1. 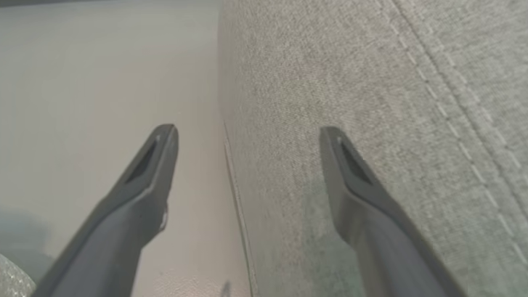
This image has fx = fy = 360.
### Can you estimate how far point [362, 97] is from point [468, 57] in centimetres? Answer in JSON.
{"answer_cm": 3}

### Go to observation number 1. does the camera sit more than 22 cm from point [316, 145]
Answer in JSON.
{"answer": false}

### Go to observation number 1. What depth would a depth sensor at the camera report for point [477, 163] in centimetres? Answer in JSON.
{"answer_cm": 10}

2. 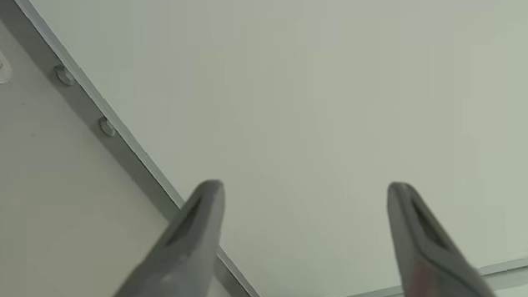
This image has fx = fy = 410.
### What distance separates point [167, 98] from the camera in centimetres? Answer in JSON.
{"answer_cm": 66}

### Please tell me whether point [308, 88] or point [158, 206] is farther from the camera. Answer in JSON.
{"answer": "point [158, 206]"}

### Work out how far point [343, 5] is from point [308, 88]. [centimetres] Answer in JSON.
{"answer_cm": 13}

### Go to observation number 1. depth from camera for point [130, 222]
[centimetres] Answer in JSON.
{"answer_cm": 8}

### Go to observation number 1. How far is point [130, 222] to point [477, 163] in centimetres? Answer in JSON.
{"answer_cm": 9}

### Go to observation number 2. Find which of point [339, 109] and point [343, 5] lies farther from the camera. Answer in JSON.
{"answer": "point [339, 109]"}

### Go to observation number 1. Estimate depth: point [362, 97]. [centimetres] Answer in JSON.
{"answer_cm": 12}

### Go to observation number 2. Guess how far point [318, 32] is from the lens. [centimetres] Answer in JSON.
{"answer_cm": 57}

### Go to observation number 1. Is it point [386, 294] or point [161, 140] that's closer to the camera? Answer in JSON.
{"answer": "point [386, 294]"}

